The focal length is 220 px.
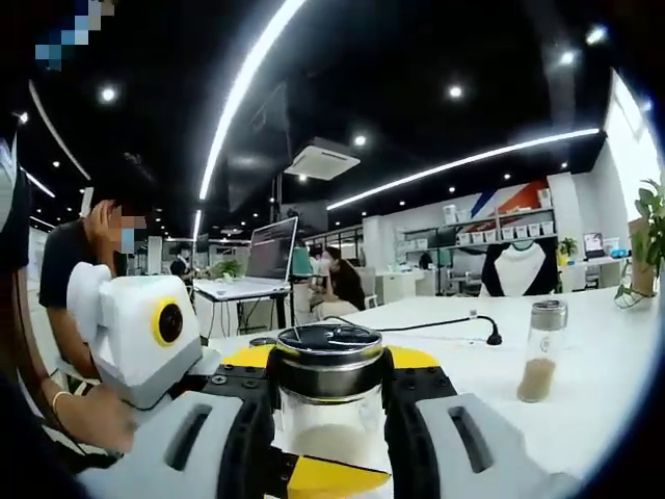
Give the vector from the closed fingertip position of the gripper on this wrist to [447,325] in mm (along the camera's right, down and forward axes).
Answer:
(315, 157, 395)

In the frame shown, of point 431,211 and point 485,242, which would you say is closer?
point 485,242

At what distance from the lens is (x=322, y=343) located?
9.7 centimetres

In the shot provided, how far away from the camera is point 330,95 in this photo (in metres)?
2.188

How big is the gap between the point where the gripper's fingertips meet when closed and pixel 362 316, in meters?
0.661

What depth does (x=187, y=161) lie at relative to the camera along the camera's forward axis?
10.198 ft

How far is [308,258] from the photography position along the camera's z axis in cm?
199.7

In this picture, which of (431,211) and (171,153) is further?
(431,211)

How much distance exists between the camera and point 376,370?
88mm

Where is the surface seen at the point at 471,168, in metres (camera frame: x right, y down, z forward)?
(3.098, -1.774, 3.857)

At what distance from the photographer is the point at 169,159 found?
2.887 meters

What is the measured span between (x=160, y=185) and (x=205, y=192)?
1143 millimetres

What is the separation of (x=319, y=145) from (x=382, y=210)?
3.381 meters

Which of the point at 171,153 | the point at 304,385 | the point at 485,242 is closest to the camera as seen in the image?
the point at 304,385

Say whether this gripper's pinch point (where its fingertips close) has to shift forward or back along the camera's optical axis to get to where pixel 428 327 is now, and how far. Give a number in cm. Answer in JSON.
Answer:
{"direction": "forward", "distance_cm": 40.2}

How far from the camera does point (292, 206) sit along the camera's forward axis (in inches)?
85.52

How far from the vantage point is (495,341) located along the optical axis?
0.321m

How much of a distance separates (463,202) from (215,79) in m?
5.616

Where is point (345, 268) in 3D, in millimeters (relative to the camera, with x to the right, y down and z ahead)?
(155, 194, 2219)

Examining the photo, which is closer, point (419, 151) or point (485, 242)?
point (419, 151)

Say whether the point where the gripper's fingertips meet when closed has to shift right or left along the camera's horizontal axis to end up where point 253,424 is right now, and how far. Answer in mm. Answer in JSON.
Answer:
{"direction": "left", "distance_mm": 35}

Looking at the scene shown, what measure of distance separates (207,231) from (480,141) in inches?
271.09

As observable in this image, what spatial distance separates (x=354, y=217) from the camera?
235.53 inches

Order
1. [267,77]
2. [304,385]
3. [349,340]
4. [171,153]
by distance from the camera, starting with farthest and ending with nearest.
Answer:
[171,153] → [267,77] → [349,340] → [304,385]

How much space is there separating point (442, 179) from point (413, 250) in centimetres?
191.9

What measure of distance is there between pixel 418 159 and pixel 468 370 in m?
4.177

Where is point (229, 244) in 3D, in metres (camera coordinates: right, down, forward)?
(-2.823, -0.134, 5.676)
